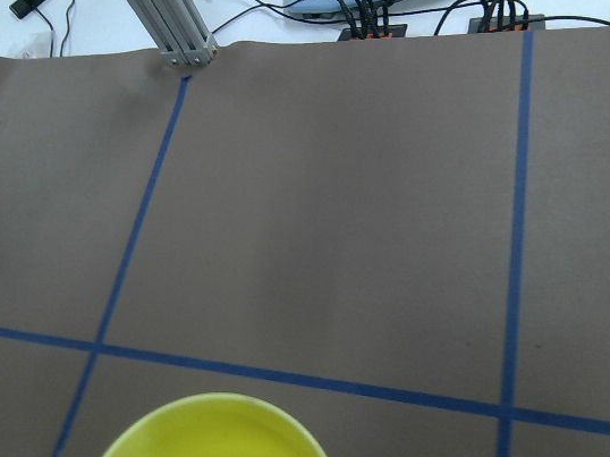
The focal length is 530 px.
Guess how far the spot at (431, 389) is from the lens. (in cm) 44.6 cm.
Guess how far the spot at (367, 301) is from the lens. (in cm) 49.2 cm.
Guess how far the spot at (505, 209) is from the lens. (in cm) 49.6 cm.
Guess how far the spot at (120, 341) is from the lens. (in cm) 54.1 cm.
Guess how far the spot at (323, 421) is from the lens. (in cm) 45.7 cm.
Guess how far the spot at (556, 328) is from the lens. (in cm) 44.2 cm.
